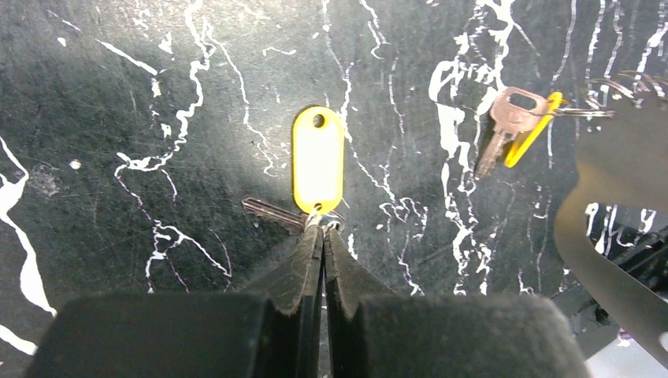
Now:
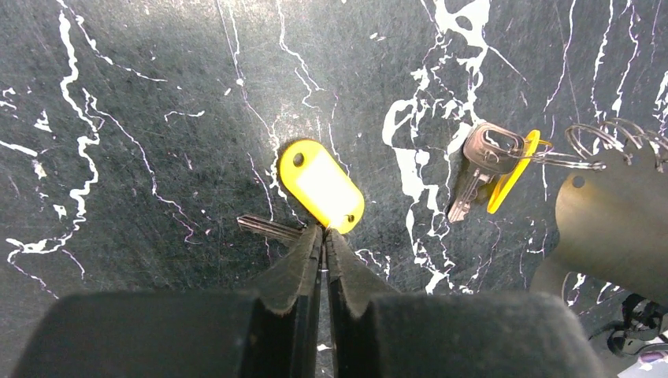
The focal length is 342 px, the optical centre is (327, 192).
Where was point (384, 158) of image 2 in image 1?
[429, 112]
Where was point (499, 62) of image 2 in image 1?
[519, 37]
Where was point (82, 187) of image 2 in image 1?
[187, 108]
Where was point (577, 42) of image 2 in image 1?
[577, 27]
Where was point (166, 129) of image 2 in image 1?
[263, 63]
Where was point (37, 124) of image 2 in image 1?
[161, 45]
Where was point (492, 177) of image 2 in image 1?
[514, 136]
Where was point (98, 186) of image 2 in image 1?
[200, 109]
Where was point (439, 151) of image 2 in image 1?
[471, 111]
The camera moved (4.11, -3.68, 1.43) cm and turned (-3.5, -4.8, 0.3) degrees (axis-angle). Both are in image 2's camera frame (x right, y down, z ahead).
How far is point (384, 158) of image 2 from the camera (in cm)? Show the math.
In image 1: (429, 112)
Lens distortion: small
Corrected for the turn = (429, 112) rotated by (3.5, 4.8, -0.3) degrees = (463, 86)
Disparity in x = 463 - 384 = 79 px
Pixels from centre = 463 - 327 = 136 px
Depth = (focal length × move right - pixels from centre × move ahead) / disparity = (342 × 4.11 - 136 × 1.43) / 79 = (1405.62 - 194.48) / 79 = 1211.14 / 79 = 15.3 cm
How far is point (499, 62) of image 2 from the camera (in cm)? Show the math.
In image 1: (519, 37)
Lens distortion: small
Corrected for the turn = (519, 37) rotated by (3.5, 4.8, -0.3) degrees = (565, 1)
Disparity in x = 565 - 499 = 66 px
Pixels from centre = 565 - 327 = 238 px
Depth = (focal length × move right - pixels from centre × move ahead) / disparity = (342 × 4.11 - 238 × 1.43) / 66 = (1405.62 - 340.34) / 66 = 1065.28 / 66 = 16.1 cm
